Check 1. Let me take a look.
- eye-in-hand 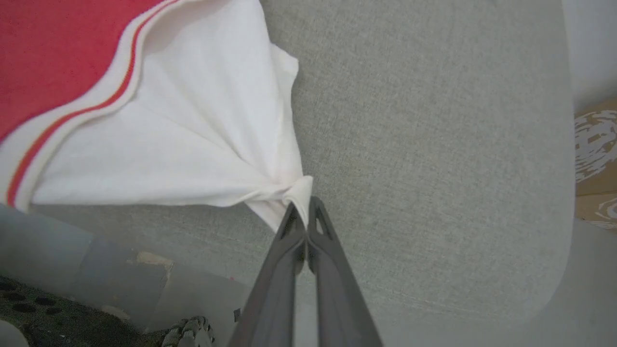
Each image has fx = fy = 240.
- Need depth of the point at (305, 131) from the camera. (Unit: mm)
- I'd say 147 millimetres.
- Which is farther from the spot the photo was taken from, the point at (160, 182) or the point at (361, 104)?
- The point at (361, 104), by depth.
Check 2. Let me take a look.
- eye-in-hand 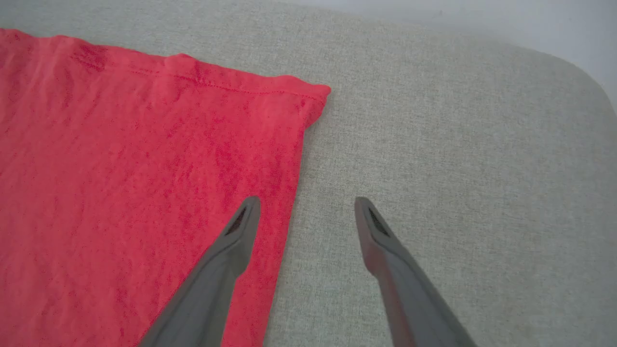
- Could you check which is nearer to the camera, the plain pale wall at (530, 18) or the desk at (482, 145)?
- The desk is closest.
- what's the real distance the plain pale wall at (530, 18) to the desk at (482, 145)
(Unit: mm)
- That's roughly 264 millimetres.
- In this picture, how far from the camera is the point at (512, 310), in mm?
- Roughly 164 millimetres from the viewpoint.
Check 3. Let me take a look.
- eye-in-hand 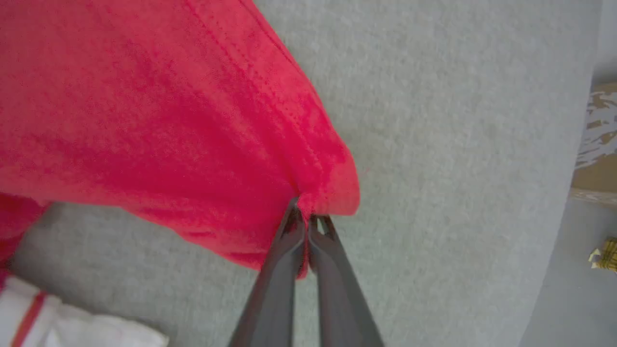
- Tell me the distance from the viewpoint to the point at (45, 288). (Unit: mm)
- It's about 89 millimetres away.
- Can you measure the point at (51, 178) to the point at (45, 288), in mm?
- Roughly 48 millimetres.
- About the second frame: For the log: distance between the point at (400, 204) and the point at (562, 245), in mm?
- Close to 138 millimetres.
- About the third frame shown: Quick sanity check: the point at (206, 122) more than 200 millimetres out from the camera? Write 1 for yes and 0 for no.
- 0
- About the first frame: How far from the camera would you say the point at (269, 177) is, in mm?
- Maybe 118 millimetres.
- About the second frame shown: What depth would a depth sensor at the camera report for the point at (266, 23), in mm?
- I'd say 217 millimetres.
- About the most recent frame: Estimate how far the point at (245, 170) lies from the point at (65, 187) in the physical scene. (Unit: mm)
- Roughly 63 millimetres in a straight line.
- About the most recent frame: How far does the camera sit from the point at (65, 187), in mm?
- It's roughly 81 millimetres from the lens.
